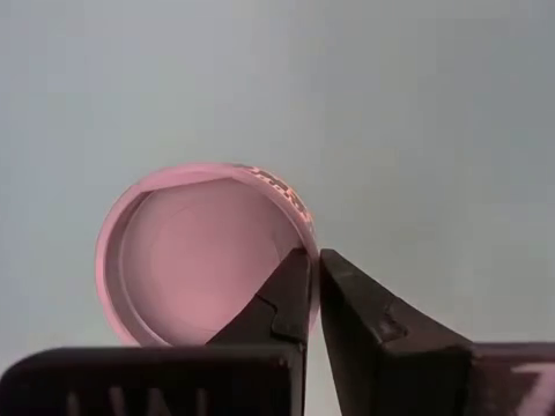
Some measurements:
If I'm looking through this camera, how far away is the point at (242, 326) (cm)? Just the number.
6.5

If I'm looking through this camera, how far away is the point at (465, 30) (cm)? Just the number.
24.3

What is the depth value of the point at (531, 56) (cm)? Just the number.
23.6

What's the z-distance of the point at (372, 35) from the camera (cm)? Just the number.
25.0

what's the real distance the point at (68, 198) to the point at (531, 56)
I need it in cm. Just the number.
32.0

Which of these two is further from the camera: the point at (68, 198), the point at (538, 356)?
point at (68, 198)

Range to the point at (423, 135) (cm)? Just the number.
23.7

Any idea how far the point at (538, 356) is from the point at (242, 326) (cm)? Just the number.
4.3

